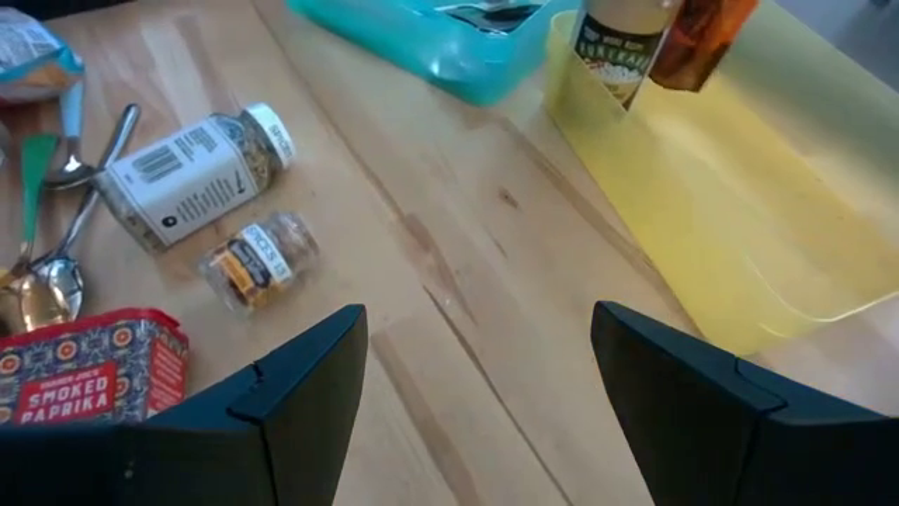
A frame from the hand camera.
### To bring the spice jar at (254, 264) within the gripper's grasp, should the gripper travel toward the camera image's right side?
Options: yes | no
no

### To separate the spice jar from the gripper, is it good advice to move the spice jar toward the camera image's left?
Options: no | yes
yes

